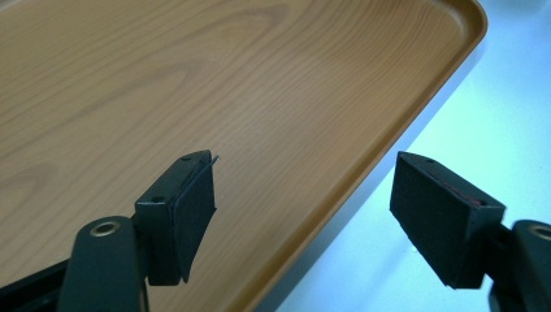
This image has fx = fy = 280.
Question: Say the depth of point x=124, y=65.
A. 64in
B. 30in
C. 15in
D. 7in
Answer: D

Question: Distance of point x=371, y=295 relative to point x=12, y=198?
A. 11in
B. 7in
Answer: B

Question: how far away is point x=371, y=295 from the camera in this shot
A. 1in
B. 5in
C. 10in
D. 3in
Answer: B

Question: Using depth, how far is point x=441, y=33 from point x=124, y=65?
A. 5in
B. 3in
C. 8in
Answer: C

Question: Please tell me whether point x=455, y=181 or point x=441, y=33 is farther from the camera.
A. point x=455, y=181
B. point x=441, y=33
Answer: B

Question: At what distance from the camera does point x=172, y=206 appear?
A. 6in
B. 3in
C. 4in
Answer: B

